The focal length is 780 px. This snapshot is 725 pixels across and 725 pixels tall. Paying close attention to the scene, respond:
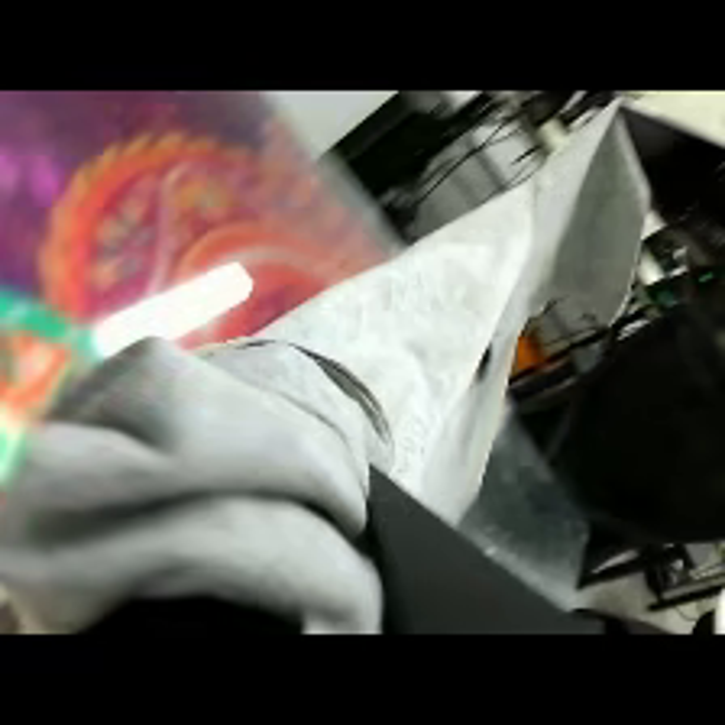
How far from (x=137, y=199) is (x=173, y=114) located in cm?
18.1

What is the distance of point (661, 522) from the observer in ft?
5.42

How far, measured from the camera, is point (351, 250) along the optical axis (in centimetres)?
109.1

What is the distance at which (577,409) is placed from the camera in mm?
1766

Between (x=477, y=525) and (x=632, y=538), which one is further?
(x=632, y=538)

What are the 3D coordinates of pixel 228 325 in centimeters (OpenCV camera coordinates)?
(-11.1, -5.0, 79.0)

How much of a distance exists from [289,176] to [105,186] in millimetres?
360

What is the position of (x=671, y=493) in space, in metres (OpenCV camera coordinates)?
(0.703, 0.251, 1.636)

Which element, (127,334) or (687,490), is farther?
(687,490)

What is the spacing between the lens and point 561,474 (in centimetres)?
178.4

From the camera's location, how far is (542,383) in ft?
6.77

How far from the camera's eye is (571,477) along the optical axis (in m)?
1.77

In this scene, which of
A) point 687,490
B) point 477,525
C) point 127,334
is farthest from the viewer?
point 687,490

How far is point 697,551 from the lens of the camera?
1822 mm

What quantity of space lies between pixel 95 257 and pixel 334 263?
1.324 feet

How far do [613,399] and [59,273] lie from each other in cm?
136.0

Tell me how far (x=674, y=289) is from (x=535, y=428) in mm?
892

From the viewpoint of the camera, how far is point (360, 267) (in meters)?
1.08

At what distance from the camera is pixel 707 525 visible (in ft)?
5.22

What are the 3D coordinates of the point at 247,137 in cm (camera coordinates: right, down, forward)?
(-11.7, -30.9, 100.9)

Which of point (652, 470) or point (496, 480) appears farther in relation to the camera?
point (652, 470)

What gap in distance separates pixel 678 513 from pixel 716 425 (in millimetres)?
207

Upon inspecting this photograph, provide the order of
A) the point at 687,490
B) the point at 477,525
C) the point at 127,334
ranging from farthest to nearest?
the point at 687,490, the point at 477,525, the point at 127,334
